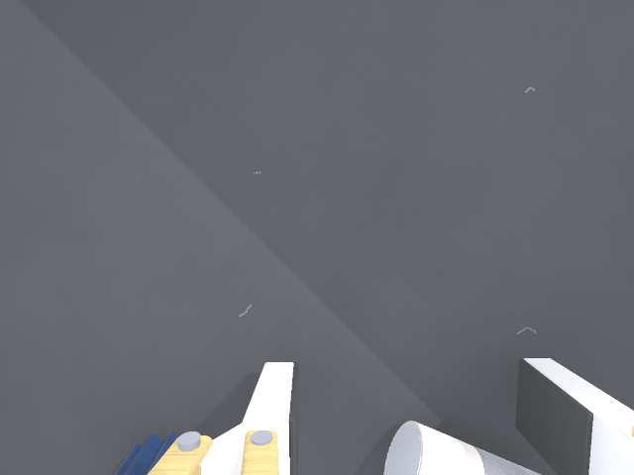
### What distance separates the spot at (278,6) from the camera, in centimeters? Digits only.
12.3

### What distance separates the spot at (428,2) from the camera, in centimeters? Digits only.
12.4

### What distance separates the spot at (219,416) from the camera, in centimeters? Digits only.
13.6

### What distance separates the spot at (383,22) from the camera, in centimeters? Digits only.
12.4

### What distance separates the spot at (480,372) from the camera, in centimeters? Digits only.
13.6

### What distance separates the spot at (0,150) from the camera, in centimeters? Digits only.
12.5

